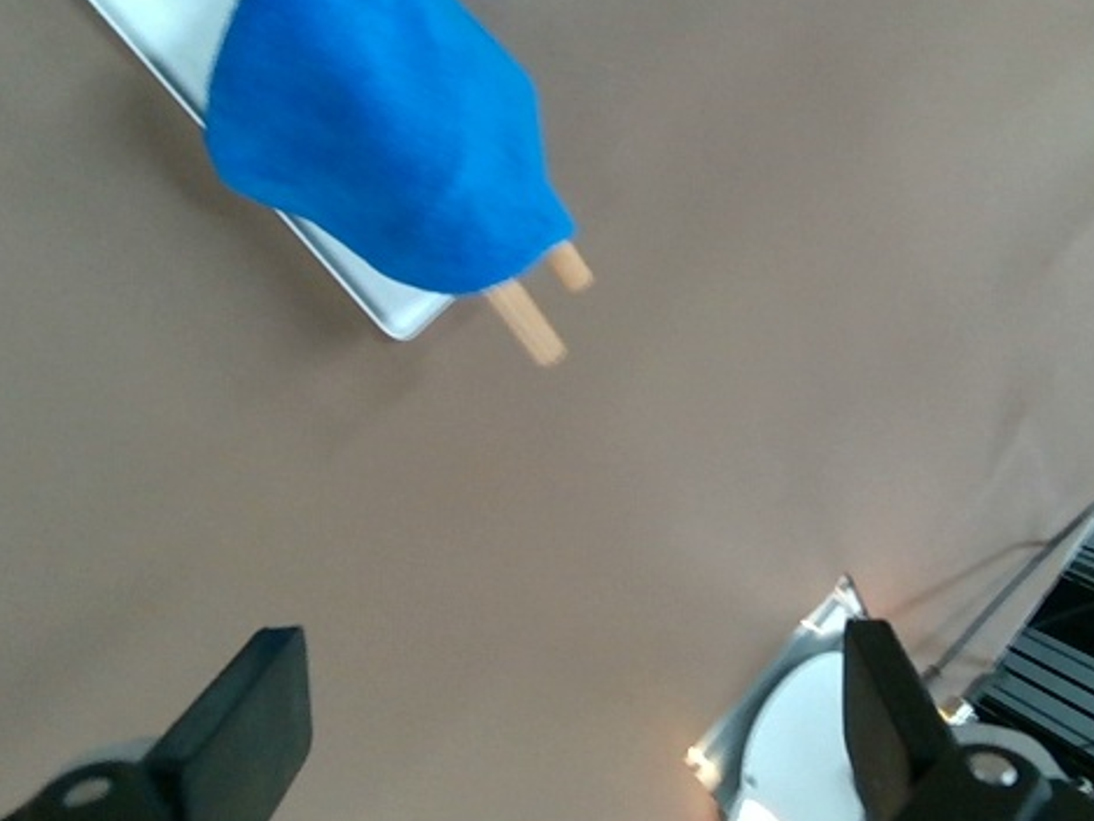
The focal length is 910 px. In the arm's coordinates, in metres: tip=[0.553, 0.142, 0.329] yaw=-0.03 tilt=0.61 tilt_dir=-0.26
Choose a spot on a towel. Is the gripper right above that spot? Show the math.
Towel: at (374, 113)
Spot straight below the gripper: (227, 309)
Error right in the picture ≈ 0.035 m
Error up in the picture ≈ 0.092 m
Picture right, in the arm's axes = (cos(yaw), sin(yaw)) = (cos(-0.03), sin(-0.03)) = (1.000, -0.030)
Picture up, in the arm's axes = (-sin(yaw), cos(yaw)) = (0.030, 1.000)
Move = error right * picture right + error up * picture up = 0.035 * (1.000, -0.030) + 0.092 * (0.030, 1.000) = (0.038, 0.091) m
New position = tip + move = (0.553, 0.142) + (0.038, 0.091) = (0.591, 0.233) m
Length of the move = sqrt(0.038^2 + 0.091^2) = 0.099 m
Lined up (within 0.02 m)? 0.099 >= 0.02, so no
